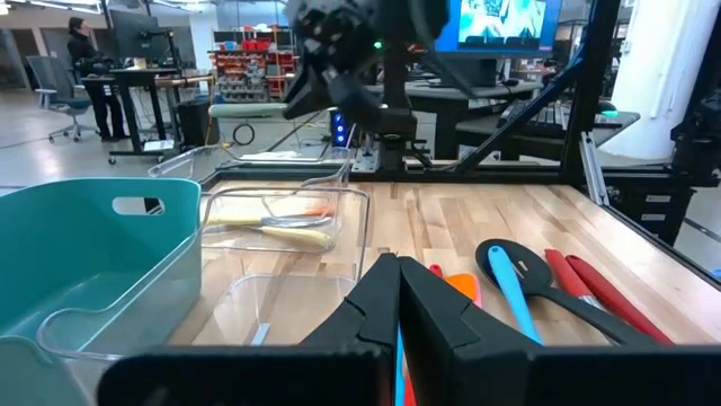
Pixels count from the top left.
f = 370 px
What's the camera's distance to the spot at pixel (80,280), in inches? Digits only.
16.1
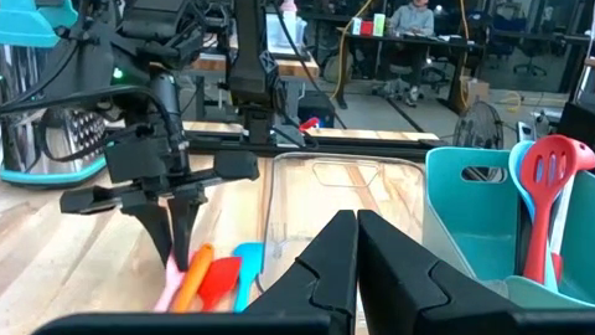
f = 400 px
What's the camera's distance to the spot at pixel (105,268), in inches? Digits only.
16.7
